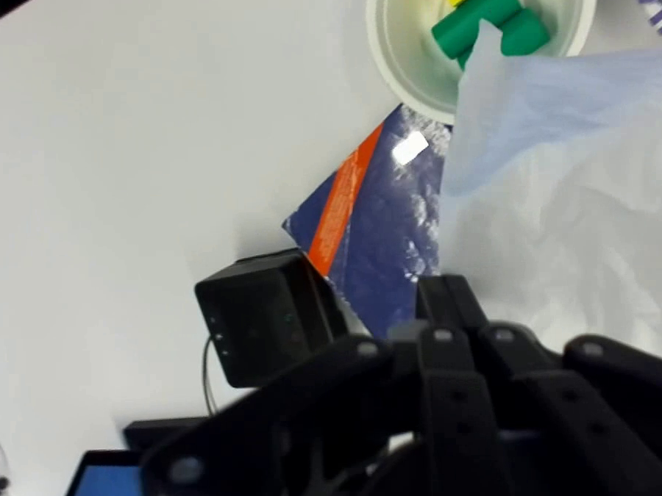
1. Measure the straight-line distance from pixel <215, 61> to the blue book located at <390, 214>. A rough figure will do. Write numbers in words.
Twenty-five centimetres.
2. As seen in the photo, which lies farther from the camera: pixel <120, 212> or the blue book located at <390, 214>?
Pixel <120, 212>.
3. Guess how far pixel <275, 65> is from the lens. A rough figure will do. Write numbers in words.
Fifty-one centimetres.
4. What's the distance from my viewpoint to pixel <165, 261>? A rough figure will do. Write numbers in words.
Sixty-six centimetres.
